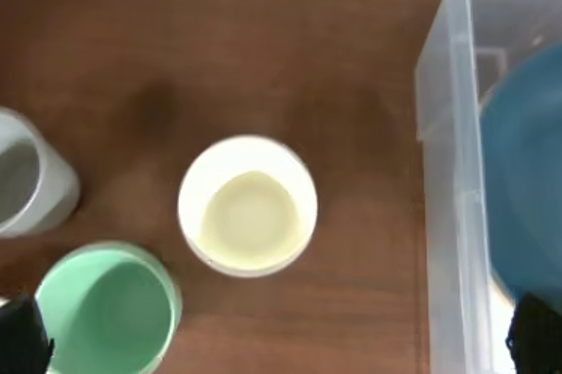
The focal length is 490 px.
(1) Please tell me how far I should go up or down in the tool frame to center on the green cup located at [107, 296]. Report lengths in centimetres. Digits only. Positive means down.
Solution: 16.6
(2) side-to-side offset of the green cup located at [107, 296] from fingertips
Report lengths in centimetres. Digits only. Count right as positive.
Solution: -12.1
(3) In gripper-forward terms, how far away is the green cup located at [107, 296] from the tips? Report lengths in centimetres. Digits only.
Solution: 18.4
